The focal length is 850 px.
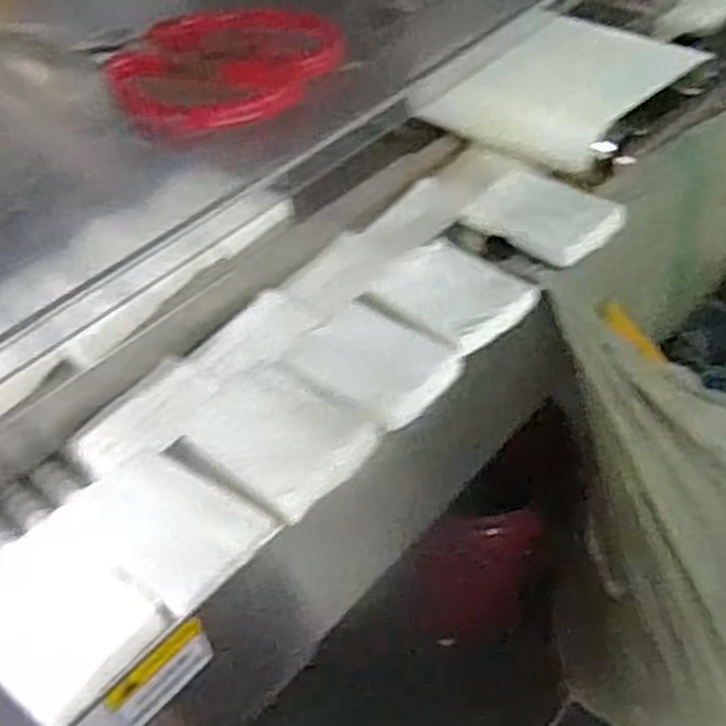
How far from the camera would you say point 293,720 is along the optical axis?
49.06 inches

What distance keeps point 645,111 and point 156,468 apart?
1.748ft

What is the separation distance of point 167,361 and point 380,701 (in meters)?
0.813

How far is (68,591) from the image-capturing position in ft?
1.428

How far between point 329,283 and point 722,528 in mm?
419

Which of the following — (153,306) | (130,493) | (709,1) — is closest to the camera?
(130,493)

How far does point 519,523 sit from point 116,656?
884 mm

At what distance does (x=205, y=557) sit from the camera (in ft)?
1.480

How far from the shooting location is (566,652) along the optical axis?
3.946ft

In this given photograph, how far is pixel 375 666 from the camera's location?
1.263 metres

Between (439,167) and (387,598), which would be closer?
(439,167)

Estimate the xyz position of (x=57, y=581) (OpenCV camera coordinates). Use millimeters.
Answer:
(-159, 114, 439)

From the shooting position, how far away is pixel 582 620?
3.920 feet

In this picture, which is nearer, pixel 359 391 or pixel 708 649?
pixel 359 391

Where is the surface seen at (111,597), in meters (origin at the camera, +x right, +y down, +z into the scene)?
(-0.129, 0.120, 0.434)

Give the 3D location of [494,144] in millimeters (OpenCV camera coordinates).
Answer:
(124, -206, 808)

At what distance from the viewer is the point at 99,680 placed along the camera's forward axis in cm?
41.2

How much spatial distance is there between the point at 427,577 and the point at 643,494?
1.912 ft

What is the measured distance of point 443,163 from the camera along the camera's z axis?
2.600ft

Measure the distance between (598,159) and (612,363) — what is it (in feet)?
0.618

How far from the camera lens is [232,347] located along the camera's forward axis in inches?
25.33

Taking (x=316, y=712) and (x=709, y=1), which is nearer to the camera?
(x=709, y=1)

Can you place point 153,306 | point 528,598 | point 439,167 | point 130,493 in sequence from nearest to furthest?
point 130,493, point 153,306, point 439,167, point 528,598
